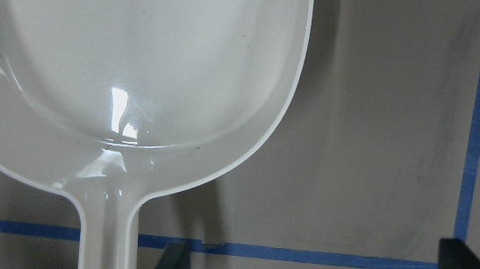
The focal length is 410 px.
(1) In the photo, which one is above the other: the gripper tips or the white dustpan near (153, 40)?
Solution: the white dustpan near (153, 40)
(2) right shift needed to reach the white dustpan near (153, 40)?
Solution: nope
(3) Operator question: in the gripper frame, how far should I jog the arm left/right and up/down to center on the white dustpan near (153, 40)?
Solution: 0.102 m to the left, then 0.088 m up
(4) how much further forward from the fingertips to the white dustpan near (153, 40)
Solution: 0.128 m
